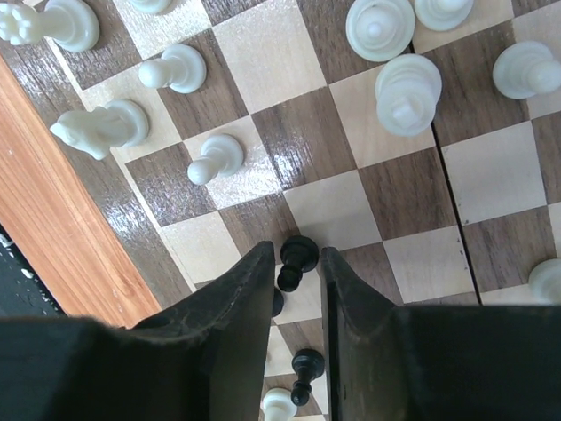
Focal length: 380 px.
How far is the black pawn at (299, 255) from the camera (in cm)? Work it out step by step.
Physical size ≈ 2.3 cm
Edges: (294, 289), (302, 235)
Apparent size = √((302 − 294)² + (289 − 235)²) = 55 px
Depth = focal length × physical size ÷ apparent size = 380 × 2.3 ÷ 55 = 15.9 cm
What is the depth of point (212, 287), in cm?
9.7
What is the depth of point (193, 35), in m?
0.127
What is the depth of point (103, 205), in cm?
16.6
